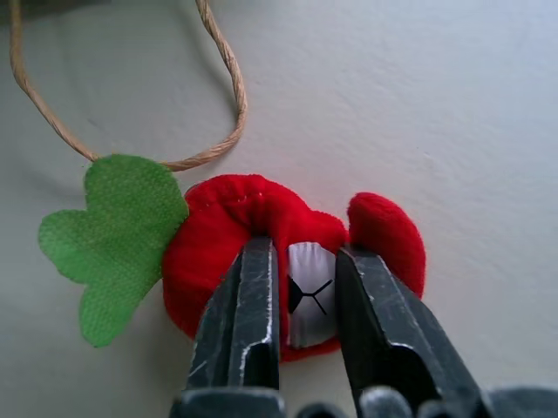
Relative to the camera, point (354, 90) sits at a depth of five inches.
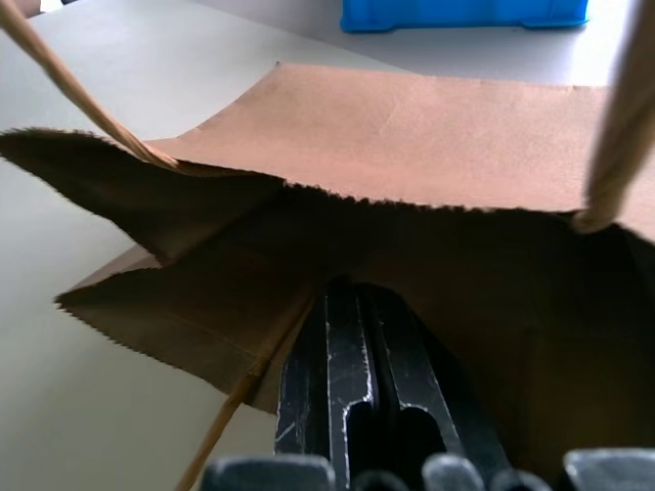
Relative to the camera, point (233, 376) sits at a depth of four inches.
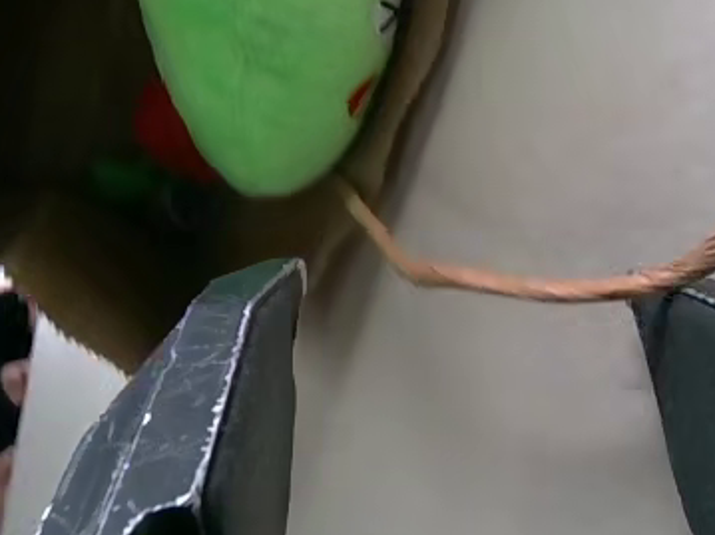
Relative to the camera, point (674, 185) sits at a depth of four inches.
